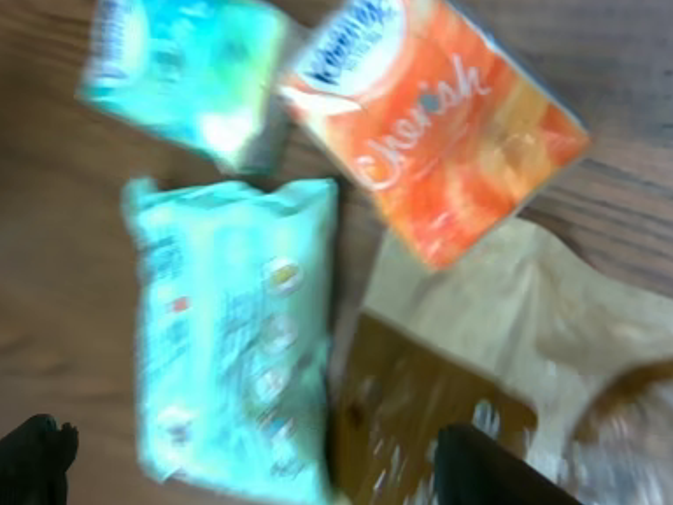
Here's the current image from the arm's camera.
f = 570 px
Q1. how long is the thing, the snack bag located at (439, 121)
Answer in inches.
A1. approximately 2.9 inches

